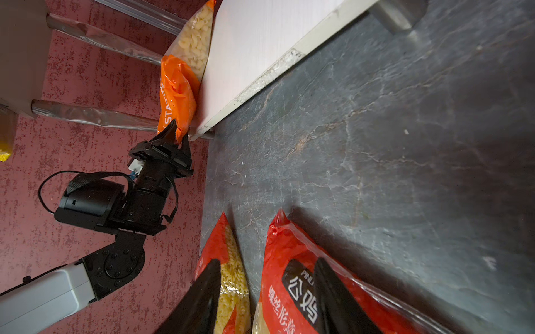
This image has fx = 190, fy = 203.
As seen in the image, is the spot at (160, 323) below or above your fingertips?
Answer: below
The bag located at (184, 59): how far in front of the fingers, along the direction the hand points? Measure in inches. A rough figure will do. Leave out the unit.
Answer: 13
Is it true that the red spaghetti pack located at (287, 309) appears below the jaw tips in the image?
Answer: yes
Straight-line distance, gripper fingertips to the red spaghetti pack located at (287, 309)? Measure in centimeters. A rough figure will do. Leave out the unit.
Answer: 9
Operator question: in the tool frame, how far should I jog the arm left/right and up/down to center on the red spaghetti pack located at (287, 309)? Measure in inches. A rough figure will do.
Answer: right 1 / down 3
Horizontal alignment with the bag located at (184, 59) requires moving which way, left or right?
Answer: left
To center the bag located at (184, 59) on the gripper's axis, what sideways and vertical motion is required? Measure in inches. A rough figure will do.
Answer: left 6 / up 4
